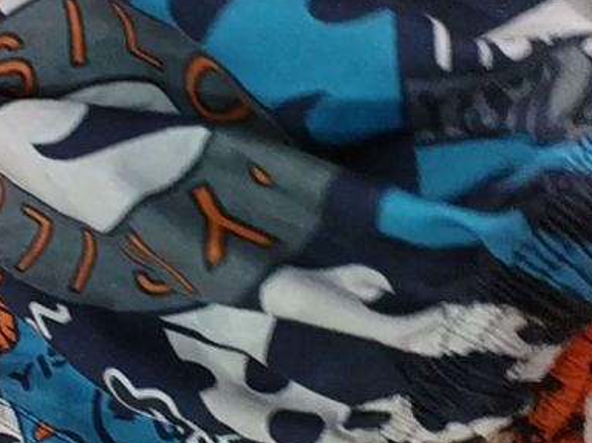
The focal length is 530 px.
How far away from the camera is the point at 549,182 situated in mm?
102

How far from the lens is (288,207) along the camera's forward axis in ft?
0.369

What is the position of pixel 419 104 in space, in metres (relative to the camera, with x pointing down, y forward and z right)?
(-0.025, 0.108, 0.026)

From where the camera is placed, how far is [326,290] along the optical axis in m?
0.114

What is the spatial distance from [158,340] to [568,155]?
0.344 feet

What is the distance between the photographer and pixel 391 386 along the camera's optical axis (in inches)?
4.48

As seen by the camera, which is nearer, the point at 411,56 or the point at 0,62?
the point at 411,56

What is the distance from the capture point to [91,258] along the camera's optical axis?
127 millimetres

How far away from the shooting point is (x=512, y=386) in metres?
0.109

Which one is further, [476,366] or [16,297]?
[16,297]

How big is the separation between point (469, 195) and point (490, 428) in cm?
5.4

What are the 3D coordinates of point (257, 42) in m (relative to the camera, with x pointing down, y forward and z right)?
(-0.039, 0.111, -0.008)

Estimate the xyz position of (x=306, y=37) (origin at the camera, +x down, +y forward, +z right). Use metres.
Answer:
(-0.039, 0.109, 0.003)

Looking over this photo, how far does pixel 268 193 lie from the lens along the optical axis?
4.44 inches

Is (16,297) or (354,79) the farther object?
(16,297)

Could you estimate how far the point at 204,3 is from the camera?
113 mm

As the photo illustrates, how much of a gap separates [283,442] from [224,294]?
39 mm

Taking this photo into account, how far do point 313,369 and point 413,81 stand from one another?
0.067 meters

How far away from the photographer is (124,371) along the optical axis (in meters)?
0.129

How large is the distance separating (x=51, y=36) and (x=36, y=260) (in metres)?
0.062
